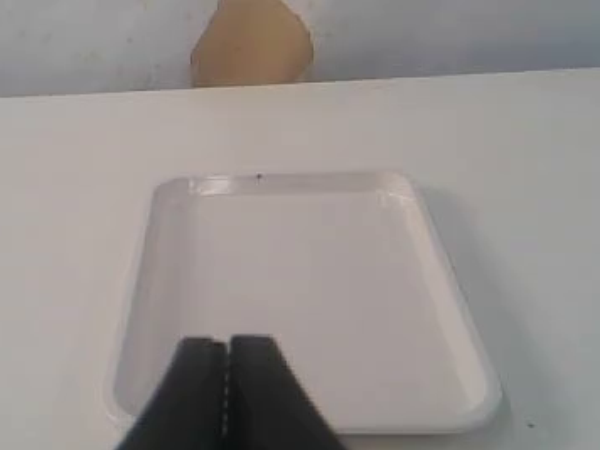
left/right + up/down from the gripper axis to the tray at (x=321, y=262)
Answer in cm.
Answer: 6.2cm to the right / 15.0cm down
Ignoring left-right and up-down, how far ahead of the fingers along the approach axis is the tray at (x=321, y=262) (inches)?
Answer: About 12.9in
